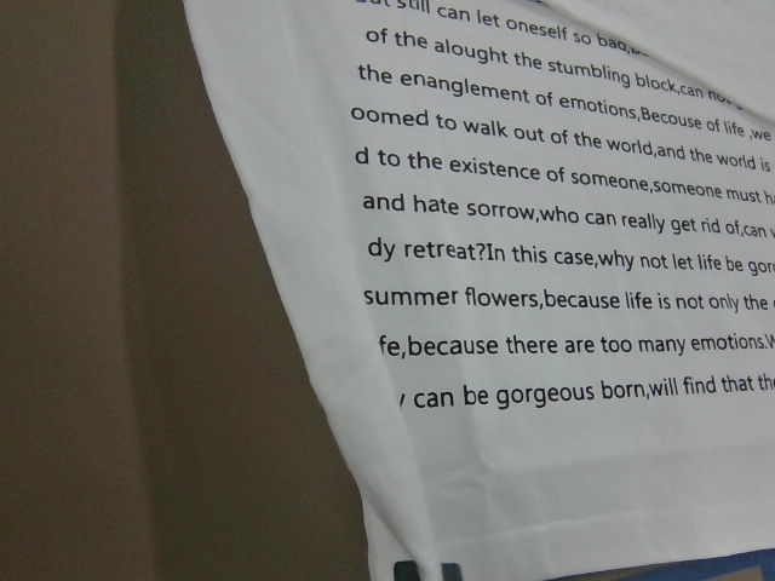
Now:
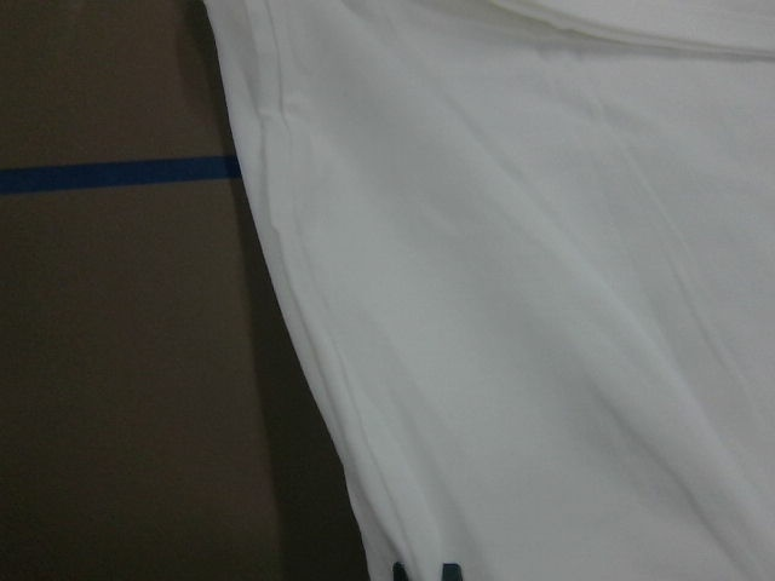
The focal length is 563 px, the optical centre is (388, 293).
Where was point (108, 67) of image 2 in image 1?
out of view
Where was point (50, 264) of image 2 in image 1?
out of view
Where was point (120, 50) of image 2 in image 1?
out of view
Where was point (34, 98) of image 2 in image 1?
out of view
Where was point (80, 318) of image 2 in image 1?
out of view
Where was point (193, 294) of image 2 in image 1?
out of view
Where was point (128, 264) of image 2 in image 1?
out of view
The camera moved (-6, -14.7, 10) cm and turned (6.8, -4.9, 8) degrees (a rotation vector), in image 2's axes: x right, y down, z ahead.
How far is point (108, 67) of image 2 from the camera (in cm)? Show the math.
Same point in image 1: out of view, so can't triangulate
Depth ≈ 22.3 cm
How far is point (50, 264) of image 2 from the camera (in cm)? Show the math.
Same point in image 1: out of view, so can't triangulate
Depth ≈ 19.1 cm
